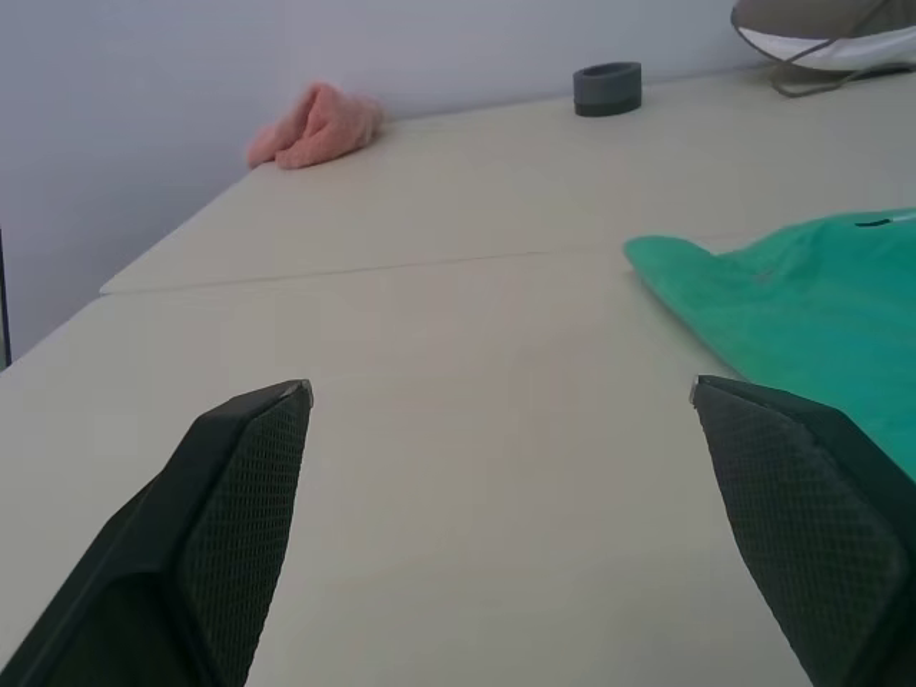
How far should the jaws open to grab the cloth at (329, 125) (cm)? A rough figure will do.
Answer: 7 cm
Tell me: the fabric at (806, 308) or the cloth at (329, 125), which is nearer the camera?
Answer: the fabric
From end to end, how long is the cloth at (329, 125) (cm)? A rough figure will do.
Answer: 15 cm
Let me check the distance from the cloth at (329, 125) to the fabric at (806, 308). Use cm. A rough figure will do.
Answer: 49 cm
